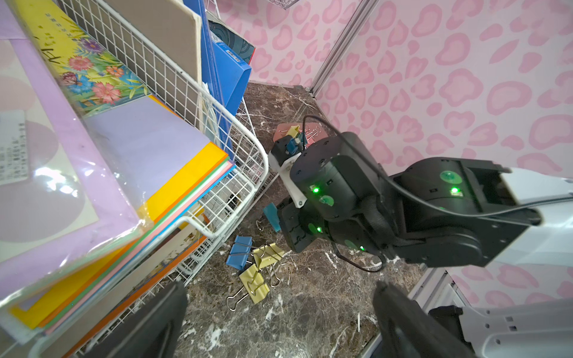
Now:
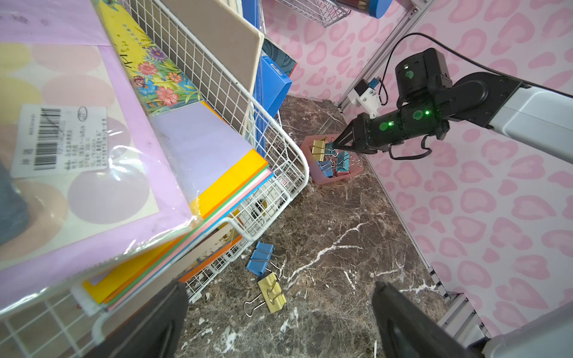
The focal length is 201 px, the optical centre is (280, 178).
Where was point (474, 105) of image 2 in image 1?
moved
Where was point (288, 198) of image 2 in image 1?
[252, 188]
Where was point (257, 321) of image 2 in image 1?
[241, 314]
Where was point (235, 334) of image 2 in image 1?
[220, 330]
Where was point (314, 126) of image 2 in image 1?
[286, 113]
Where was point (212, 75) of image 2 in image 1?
[156, 65]
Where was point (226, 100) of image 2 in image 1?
[176, 92]
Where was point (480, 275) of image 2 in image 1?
hidden
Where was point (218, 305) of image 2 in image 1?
[199, 304]
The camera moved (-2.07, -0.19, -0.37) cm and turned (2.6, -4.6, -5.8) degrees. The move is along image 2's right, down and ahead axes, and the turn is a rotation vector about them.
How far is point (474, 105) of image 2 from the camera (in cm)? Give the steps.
In image 1: it moved, so can't triangulate
Depth by eye ≈ 26.6 cm
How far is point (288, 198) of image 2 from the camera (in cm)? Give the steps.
In image 1: (252, 188)
Lens distortion: small
Without the rotation = (252, 188) rotated by (-2.6, 4.6, 5.8) degrees = (267, 195)
Parallax in x = 267 - 288 = -21 px
Pixels from centre = 267 - 280 = -13 px
Depth = (focal length * move right - pixels from centre * move ahead) / parallax = (201 * (-2.07) - (-13) * (-0.37)) / (-21) = (-416.07 - 4.81) / (-21) = -420.88 / (-21) = 20.0 cm
